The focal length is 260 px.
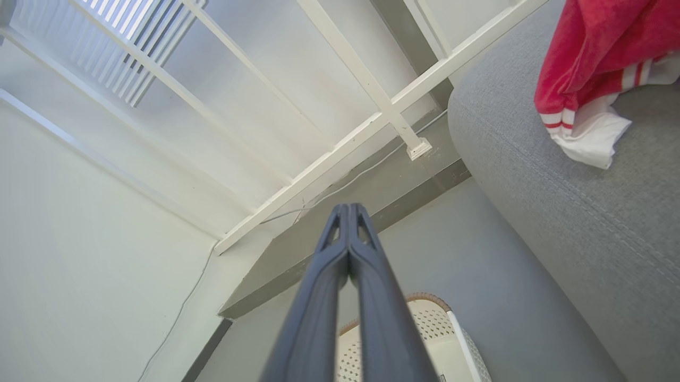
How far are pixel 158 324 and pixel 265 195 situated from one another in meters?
0.61

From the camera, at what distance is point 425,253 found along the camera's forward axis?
0.66 meters

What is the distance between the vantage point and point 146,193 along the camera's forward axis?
0.86 m

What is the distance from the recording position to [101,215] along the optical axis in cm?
80.4

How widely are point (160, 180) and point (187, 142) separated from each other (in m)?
0.17

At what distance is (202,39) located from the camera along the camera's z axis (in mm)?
813

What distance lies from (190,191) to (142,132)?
0.853 feet

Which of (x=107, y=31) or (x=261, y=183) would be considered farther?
(x=261, y=183)

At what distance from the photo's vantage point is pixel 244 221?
95.5cm

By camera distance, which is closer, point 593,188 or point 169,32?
point 593,188

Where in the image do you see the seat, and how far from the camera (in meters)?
[584, 201], 0.203 meters

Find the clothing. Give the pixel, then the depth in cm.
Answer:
[594, 63], 16.0 cm

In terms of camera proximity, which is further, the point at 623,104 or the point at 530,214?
the point at 530,214

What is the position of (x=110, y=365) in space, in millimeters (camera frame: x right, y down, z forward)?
(-752, 573, 809)

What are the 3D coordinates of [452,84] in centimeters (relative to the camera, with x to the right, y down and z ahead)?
(37.8, -35.8, 86.6)

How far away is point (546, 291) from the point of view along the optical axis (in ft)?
1.44

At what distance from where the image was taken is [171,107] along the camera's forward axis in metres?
0.92

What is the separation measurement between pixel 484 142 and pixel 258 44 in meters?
0.79

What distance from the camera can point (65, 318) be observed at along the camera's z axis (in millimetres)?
737
